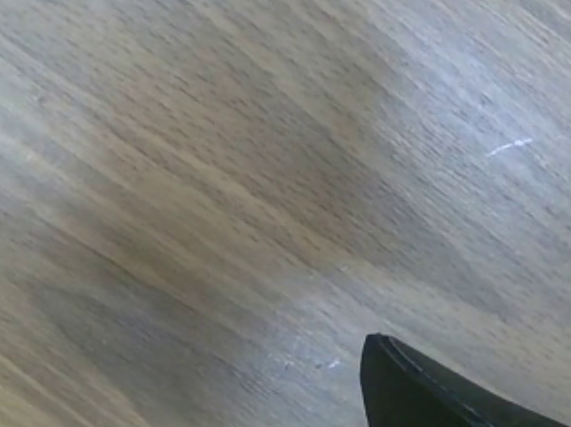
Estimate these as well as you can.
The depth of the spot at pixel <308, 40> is 16.5 cm.
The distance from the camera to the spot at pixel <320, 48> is 16.5 cm.
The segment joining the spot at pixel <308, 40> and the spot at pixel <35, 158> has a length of 7.0 cm.
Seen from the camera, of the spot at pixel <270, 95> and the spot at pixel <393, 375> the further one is the spot at pixel <270, 95>.
